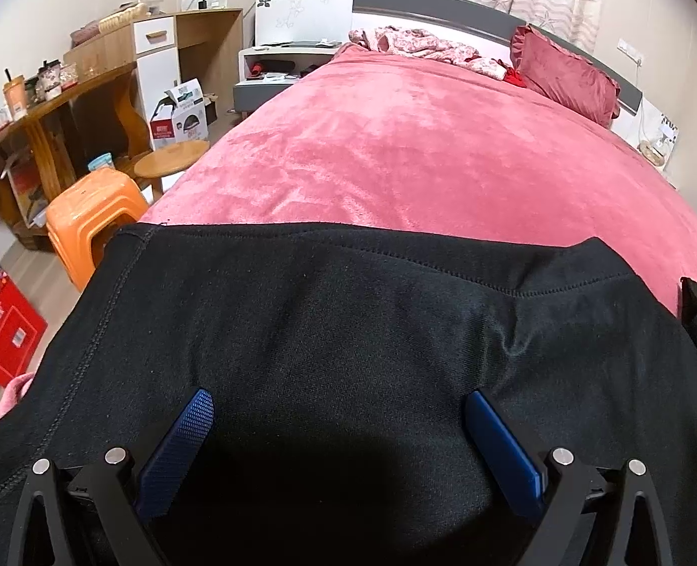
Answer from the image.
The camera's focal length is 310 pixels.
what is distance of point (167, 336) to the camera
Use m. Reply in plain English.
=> Looking through the camera, point (167, 336) is about 0.108 m away.
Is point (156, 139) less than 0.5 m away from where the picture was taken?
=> no
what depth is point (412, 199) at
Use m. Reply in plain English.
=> The depth of point (412, 199) is 0.217 m.
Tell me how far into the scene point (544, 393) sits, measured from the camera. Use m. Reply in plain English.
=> From the look of it, point (544, 393) is 0.106 m from the camera.
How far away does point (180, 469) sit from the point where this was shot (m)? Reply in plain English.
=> From the look of it, point (180, 469) is 0.069 m from the camera.
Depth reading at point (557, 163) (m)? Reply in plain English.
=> The estimated depth of point (557, 163) from the camera is 0.329 m.
